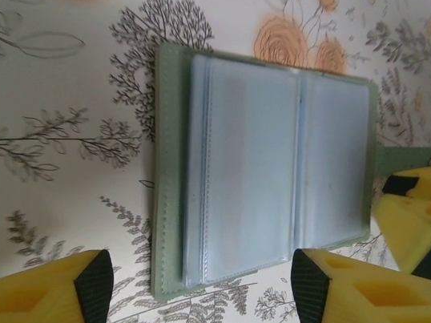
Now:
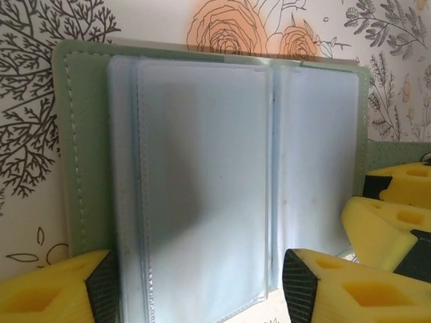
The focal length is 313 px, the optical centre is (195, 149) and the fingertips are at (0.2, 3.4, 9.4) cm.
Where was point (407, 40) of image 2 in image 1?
[418, 59]
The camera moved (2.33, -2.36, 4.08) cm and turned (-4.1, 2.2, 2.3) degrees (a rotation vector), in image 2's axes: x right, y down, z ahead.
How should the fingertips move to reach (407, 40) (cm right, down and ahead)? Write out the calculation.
Same point in image 1: (418, 59)
Lens distortion: small
Without the rotation = (418, 59) rotated by (4.1, -2.2, -2.3) degrees = (401, 28)
Disparity in y = 28 − 40 = -12 px
Pixels from centre = 28 − 149 = -121 px
Depth = (focal length × move down − pixels from centre × move ahead) / disparity = (313 × (-2.36) − (-121) × 4.08) / (-12) = (-738.68 − (-493.68)) / (-12) = -245 / (-12) = 20.4 cm
Right of the camera ≈ 14.0 cm
Down from the camera ≈ -7.2 cm
From the fingertips = (right, down, depth) − fingertips = (14.0, -7.2, 20.4) − (0.2, 3.4, 9.4) = (13.8, -10.6, 11.0) cm
Between the fingers? no
